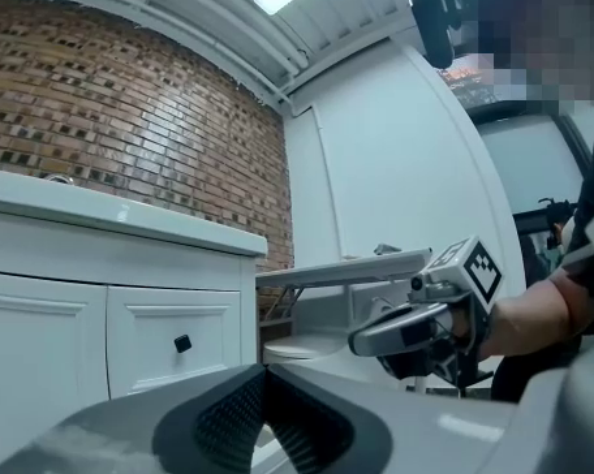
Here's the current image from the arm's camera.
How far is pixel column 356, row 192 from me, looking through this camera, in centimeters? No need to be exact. ~132 cm.
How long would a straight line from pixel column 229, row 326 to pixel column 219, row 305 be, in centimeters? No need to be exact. ~6 cm.
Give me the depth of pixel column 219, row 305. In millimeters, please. ~393 mm.
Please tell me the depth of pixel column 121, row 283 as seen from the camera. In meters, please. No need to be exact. ~0.24 m.
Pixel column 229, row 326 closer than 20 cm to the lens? No.
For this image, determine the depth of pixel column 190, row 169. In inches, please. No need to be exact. ~35 in.
